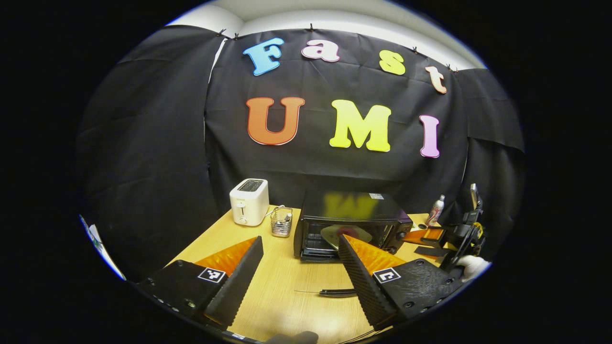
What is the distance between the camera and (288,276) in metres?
0.329

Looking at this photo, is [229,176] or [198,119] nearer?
[198,119]

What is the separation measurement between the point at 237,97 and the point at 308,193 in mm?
677

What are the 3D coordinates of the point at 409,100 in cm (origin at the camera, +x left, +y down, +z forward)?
(-62.0, -50.8, 63.4)

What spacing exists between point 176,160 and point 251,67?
69.6cm

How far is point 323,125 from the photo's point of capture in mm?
703

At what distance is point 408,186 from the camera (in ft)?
2.419

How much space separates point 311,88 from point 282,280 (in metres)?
0.897

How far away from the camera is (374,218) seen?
0.341 m

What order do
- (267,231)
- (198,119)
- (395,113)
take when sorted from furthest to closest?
(395,113), (198,119), (267,231)

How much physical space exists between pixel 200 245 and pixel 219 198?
0.475 meters

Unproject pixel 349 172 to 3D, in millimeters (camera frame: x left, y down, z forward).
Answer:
(-222, -21, 742)

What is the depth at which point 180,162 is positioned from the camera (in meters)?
0.547

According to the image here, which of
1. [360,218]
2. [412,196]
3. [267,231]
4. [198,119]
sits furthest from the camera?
[412,196]

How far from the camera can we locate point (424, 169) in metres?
0.707

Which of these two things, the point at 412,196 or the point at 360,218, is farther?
the point at 412,196

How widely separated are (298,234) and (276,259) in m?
0.137

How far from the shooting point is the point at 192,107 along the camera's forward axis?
52.9 centimetres

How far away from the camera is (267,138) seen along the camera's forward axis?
0.724 m

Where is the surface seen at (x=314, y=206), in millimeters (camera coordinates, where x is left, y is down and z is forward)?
(-27, 93, 405)

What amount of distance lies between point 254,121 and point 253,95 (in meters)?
0.173

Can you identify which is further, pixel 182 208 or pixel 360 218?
pixel 182 208

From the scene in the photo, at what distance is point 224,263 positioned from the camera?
8.2 centimetres
